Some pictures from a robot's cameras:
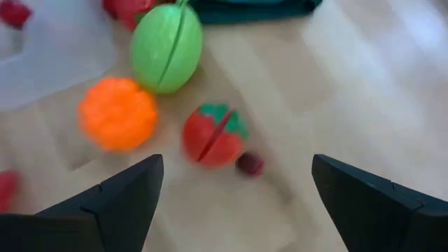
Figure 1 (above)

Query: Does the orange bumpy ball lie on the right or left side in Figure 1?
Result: left
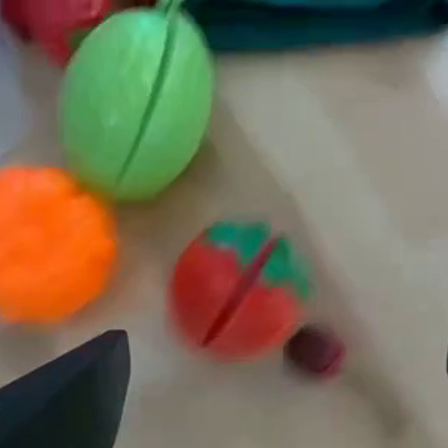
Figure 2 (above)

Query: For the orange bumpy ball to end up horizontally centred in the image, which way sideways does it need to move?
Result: right
